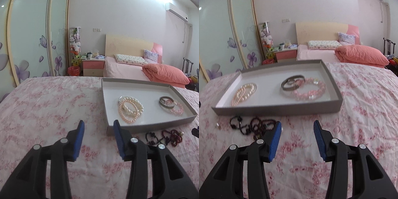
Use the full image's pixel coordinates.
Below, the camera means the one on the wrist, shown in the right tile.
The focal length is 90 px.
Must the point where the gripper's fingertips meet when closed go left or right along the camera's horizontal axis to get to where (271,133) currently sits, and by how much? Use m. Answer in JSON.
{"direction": "left", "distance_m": 0.027}

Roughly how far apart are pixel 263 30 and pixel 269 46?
1.377 feet

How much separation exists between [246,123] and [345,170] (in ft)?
0.638

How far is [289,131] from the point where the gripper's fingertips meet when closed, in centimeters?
3.7

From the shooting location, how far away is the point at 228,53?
3.162 feet

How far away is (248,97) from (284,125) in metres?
0.140

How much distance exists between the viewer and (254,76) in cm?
32.4

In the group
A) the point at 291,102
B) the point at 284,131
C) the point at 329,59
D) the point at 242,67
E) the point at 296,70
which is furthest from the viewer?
the point at 242,67

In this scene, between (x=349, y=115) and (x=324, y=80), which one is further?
(x=324, y=80)

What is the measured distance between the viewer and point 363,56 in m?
0.810

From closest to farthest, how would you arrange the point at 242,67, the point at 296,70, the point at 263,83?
the point at 263,83
the point at 296,70
the point at 242,67

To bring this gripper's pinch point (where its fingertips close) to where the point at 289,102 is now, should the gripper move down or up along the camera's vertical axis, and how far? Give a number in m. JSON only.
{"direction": "up", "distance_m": 0.029}

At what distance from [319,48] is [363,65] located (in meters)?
1.363

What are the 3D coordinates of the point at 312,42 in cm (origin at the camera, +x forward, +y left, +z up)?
(157.4, -27.8, 109.6)

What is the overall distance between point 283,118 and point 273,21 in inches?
88.81

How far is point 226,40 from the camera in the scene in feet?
2.794

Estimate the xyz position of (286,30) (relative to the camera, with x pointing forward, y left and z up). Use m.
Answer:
(1.659, 0.268, 1.523)

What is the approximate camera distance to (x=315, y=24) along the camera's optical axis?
148.9cm

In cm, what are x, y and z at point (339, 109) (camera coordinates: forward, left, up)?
(16.8, -7.9, -1.8)

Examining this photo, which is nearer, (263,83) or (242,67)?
(263,83)

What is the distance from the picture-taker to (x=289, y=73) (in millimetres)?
303

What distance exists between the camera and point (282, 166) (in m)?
0.113

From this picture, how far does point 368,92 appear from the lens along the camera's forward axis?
0.204 metres

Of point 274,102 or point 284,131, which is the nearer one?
point 284,131

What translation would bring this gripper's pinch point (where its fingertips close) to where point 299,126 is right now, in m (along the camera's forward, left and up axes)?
(0.034, -0.002, -0.012)

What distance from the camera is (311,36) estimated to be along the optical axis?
5.487ft

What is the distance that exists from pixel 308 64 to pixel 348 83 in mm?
148
